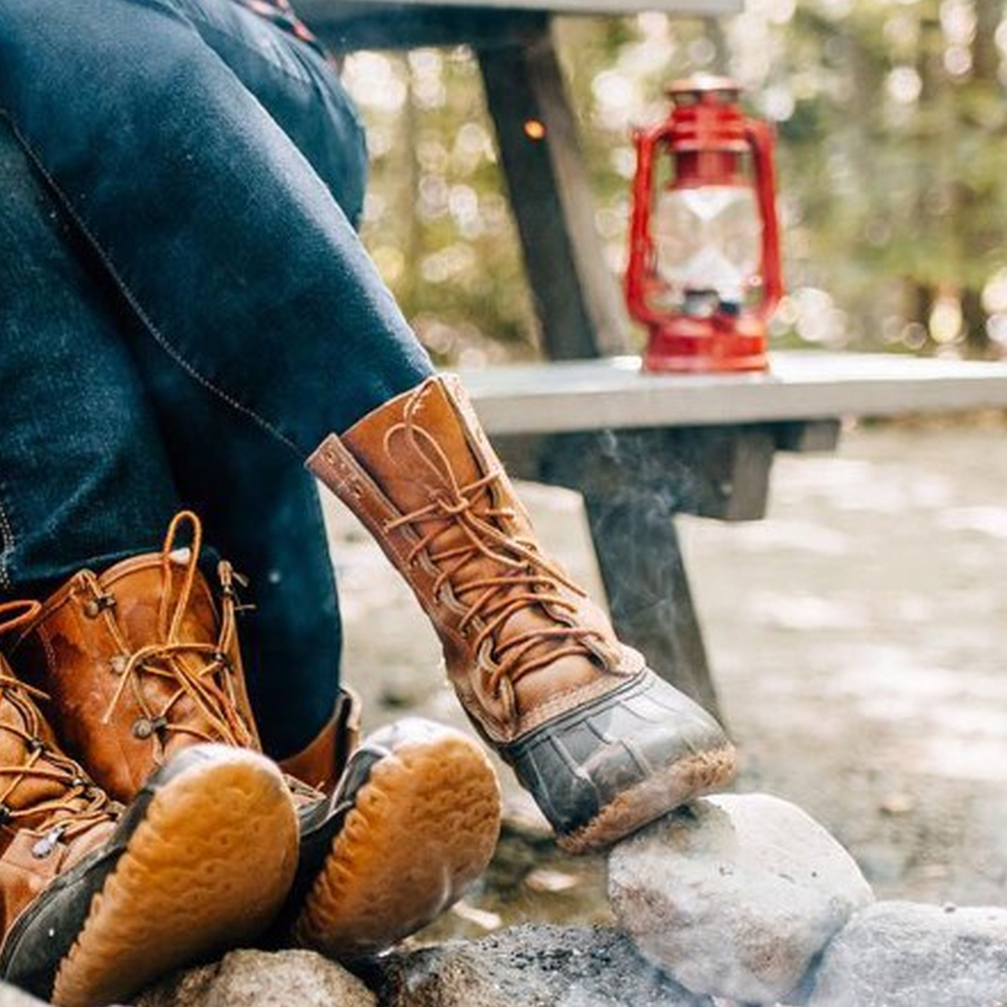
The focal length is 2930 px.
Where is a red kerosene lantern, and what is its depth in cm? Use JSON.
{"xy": [704, 236], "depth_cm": 243.6}
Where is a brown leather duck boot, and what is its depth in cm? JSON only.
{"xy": [39, 816], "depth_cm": 160.8}
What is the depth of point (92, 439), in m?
1.706
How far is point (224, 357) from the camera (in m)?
1.718
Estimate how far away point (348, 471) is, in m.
1.697
